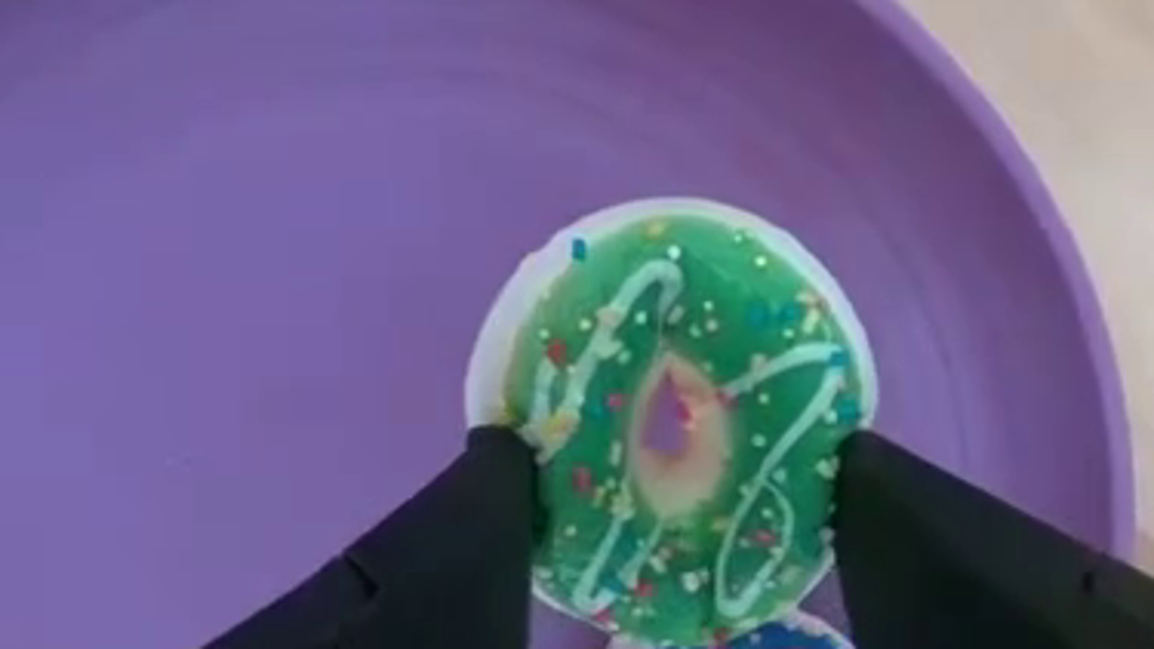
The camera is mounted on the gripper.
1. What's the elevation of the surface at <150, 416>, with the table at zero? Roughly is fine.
0 centimetres
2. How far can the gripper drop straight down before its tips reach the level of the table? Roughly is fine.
3 centimetres
